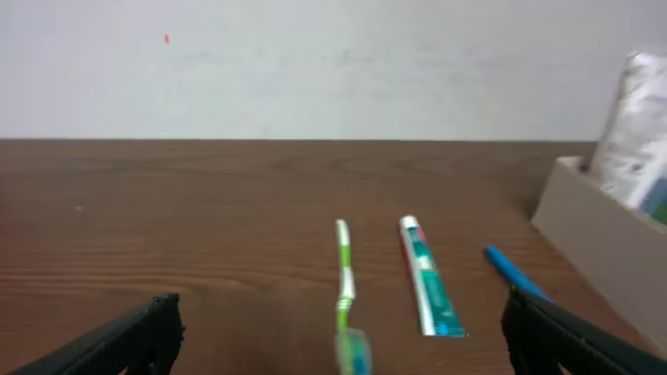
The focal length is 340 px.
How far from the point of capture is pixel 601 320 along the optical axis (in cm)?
30.1

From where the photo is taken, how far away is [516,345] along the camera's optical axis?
0.08 meters

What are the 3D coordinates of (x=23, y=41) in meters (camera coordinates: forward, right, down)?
(0.501, -0.467, -0.220)

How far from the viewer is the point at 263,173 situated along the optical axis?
50.5cm

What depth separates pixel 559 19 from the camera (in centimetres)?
54.2

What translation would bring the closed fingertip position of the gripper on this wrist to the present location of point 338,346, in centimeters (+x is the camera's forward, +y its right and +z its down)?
(16.4, 0.3, 8.8)

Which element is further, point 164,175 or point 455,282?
point 164,175

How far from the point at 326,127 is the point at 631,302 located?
1.535 feet

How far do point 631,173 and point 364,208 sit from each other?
0.28m

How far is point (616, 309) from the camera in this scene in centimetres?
30.7

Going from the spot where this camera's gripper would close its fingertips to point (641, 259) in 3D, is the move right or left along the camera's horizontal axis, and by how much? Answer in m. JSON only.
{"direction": "right", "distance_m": 0.257}

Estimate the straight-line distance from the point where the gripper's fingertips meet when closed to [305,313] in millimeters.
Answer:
215

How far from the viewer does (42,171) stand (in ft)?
1.59

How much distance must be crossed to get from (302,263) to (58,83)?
512mm

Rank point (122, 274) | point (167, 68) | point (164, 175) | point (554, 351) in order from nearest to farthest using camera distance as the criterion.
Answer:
point (554, 351) → point (122, 274) → point (164, 175) → point (167, 68)

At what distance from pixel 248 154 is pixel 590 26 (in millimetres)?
601

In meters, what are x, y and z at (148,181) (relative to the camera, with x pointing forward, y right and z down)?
(0.471, -0.262, -0.009)

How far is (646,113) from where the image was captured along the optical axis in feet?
1.01

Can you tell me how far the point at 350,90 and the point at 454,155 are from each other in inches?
8.38

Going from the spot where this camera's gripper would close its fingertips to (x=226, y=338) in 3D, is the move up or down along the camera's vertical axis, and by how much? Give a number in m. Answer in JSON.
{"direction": "down", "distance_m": 0.087}

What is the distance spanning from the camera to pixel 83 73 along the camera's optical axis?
1.738 ft

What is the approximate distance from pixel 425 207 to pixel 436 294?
16.0 centimetres

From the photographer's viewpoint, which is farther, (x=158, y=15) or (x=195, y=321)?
(x=158, y=15)

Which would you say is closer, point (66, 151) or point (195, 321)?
point (195, 321)

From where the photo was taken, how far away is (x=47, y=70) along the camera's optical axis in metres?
0.52

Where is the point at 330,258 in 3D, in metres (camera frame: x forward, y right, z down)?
(0.355, -0.005, 0.074)

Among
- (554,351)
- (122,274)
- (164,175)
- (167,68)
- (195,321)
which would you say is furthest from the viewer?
(167,68)
